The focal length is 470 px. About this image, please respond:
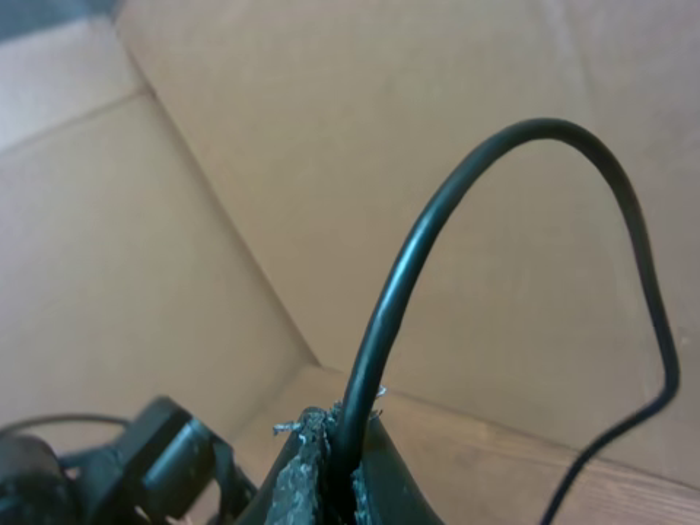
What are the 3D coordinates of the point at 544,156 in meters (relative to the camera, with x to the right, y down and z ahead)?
(0.163, -0.088, 0.393)

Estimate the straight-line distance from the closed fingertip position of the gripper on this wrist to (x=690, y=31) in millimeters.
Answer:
329

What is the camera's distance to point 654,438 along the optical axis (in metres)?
0.511

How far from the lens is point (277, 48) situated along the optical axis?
21.38 inches

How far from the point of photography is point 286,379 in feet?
3.542

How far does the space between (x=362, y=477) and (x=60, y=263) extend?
2.967ft

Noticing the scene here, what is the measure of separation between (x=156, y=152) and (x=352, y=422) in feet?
3.075

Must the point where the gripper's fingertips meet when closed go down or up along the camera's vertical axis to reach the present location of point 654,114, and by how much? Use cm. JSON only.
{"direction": "up", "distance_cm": 13.6}

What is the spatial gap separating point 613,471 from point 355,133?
0.513 m

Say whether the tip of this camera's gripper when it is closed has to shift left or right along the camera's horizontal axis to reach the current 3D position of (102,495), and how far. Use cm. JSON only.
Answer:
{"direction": "left", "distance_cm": 15.4}

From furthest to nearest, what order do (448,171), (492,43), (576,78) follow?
(448,171) > (492,43) > (576,78)

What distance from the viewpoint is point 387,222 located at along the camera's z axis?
59.3 cm

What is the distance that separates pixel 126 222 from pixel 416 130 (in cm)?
63.2

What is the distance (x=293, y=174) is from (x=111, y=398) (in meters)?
0.555

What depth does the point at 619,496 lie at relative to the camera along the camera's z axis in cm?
54.8

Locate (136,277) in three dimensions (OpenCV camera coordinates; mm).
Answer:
(-402, 29, 890)

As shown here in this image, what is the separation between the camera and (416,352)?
732 mm

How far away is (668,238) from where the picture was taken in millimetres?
366

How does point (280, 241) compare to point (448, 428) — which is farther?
point (280, 241)

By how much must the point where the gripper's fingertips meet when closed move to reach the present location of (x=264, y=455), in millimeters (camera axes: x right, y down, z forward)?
(-163, 335, 809)

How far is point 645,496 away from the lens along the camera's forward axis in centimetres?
53.4

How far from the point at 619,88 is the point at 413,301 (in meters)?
0.386

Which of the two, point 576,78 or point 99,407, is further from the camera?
point 99,407

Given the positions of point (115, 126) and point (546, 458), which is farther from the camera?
point (115, 126)

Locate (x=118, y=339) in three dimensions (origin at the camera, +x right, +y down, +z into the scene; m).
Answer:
(-0.427, 0.142, 0.873)

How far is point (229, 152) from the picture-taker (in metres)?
0.760

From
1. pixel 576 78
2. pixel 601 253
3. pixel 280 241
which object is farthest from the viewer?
pixel 280 241
